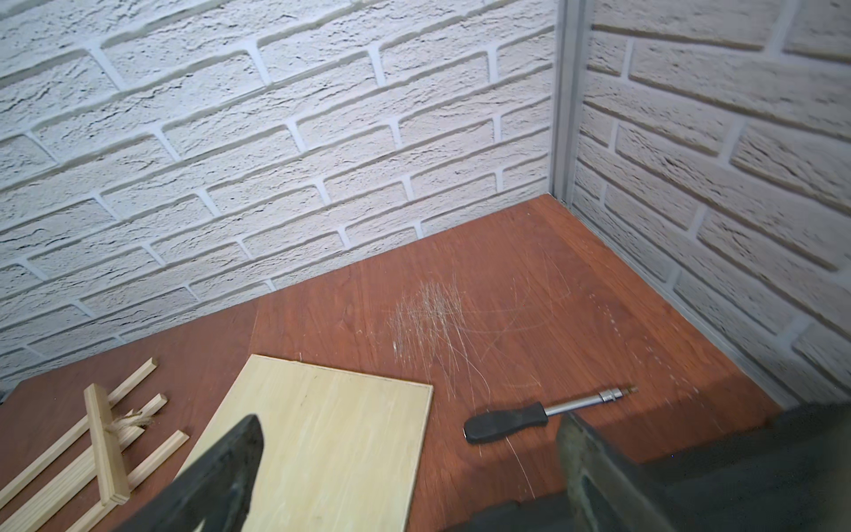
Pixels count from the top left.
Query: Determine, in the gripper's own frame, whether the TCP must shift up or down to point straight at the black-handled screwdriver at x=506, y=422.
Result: down
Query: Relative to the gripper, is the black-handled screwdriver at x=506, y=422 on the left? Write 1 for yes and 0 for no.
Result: 0
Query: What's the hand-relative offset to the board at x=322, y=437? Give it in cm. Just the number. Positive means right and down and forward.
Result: (-10.9, 24.9, 16.9)
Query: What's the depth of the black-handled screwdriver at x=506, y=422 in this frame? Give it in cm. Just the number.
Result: 31.0
